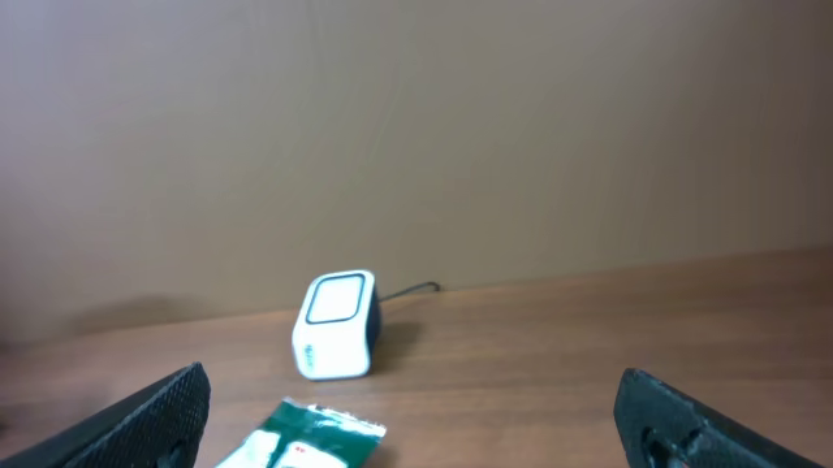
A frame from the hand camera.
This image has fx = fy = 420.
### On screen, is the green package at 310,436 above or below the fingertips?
The green package at 310,436 appears below the fingertips in the 2D image.

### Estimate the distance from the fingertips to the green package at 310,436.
Estimated at 33.3 cm.

